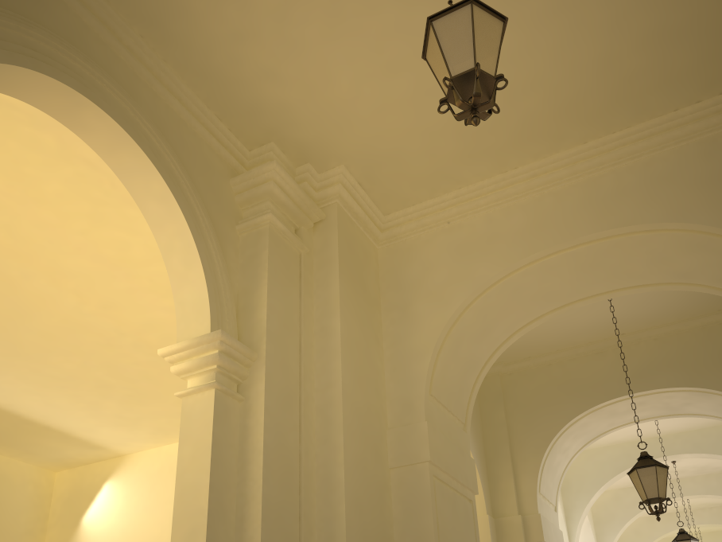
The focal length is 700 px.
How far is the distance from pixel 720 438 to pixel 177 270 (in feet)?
42.3

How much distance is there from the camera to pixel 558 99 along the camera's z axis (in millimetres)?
7061

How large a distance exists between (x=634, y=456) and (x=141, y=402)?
34.8ft

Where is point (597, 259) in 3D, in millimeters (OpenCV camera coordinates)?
(2535, -119, 7587)

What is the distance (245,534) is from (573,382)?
7.35 meters

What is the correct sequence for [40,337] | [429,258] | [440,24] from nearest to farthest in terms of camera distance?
[440,24]
[429,258]
[40,337]

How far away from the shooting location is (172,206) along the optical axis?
613 cm

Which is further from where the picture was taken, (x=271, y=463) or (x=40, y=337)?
(x=40, y=337)

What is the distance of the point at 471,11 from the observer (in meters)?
3.90

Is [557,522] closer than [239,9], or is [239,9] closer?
[239,9]

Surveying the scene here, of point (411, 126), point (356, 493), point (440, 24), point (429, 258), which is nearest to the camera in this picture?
point (440, 24)

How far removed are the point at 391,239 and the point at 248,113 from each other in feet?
7.47

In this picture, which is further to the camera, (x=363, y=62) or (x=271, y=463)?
(x=363, y=62)

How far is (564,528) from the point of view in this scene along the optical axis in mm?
14818

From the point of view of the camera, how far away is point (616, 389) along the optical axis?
10.8m

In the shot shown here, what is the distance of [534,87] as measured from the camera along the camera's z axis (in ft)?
22.8

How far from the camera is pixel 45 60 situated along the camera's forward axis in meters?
5.24

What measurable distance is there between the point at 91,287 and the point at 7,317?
1615mm

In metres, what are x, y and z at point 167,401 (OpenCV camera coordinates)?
(-3.63, 2.42, 12.82)

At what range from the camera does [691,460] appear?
1657 centimetres

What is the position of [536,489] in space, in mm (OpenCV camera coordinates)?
(2759, 3408, 10564)

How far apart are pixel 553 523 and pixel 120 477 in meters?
9.36

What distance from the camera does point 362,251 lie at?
8005 mm
